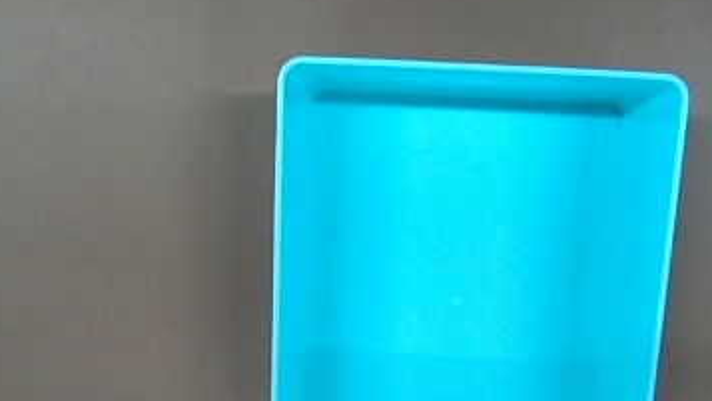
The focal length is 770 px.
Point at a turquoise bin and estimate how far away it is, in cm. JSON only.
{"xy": [481, 70], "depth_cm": 43.4}
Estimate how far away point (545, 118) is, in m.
0.540
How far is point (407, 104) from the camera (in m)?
0.540
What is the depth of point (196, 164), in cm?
55.1
